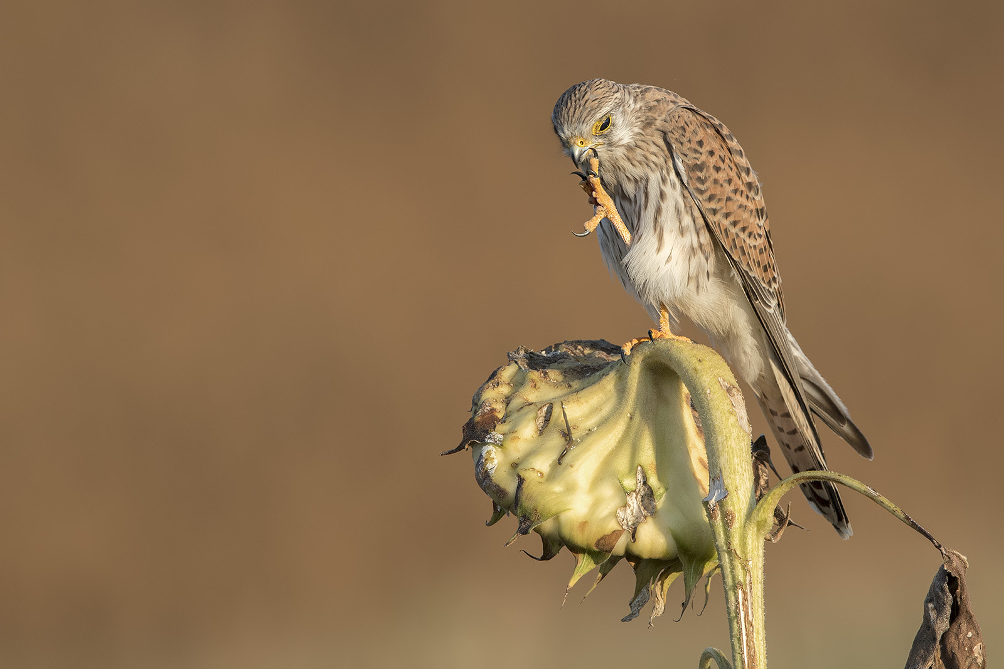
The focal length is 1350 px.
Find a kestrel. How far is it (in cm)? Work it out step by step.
Position in the image: (700, 252)
Edge pixels: (595, 79), (848, 533)
Size in the image = √((848 - 595)² + (533 - 79)²) = 520 px
Actual size ≈ 29.5 cm
Distance = focal length × actual size / size in the image = 1350 × 29.5 / 520 = 76.6 cm
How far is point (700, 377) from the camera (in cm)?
44.7
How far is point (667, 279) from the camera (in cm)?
74.3
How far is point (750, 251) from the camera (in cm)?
77.6
